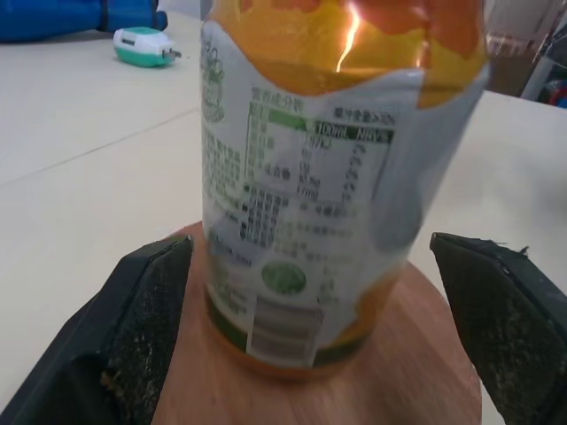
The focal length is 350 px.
[request] What distance is the can located at <337, 177> from the camera at (centimeters)? A rough figure will do. Use a full sentence.
[reply] By my estimate, the can located at <337, 177> is 6 cm from the camera.
